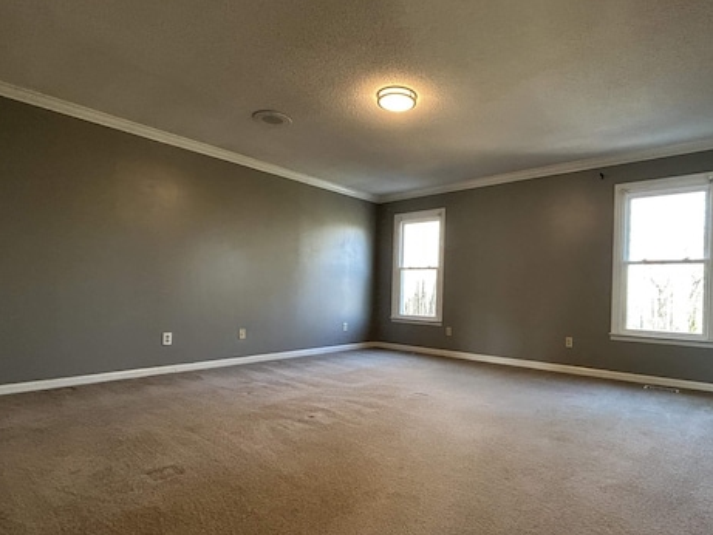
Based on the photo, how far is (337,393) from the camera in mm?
3712

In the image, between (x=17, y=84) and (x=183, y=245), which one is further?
(x=183, y=245)

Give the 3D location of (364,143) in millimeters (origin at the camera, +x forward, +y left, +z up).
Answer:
(4542, -118, 1304)

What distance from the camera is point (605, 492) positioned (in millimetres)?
1748

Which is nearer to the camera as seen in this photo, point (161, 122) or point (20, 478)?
point (20, 478)

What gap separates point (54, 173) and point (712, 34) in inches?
199

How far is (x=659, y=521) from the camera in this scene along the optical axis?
1.49 meters

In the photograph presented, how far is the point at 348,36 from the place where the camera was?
2.67 metres

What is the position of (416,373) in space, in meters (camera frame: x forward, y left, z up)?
(4.62, -0.71, -1.22)

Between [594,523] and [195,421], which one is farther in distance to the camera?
[195,421]

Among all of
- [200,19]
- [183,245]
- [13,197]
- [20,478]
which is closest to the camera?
[20,478]

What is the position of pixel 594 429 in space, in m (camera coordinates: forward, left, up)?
(2.62, -1.65, -1.12)

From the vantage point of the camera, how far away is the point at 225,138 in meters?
4.73

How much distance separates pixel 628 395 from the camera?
11.6 ft

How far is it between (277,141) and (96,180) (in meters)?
1.71

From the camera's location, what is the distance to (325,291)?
6192 mm

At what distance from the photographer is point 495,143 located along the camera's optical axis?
4288mm

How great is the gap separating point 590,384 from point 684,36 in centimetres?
310

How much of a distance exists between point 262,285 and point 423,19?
12.5 ft

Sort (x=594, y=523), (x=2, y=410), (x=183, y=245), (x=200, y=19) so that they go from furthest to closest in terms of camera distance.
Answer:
(x=183, y=245) → (x=2, y=410) → (x=200, y=19) → (x=594, y=523)

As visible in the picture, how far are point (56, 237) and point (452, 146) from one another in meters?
3.82

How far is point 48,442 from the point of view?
2.59m

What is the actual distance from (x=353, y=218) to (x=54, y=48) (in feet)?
13.4
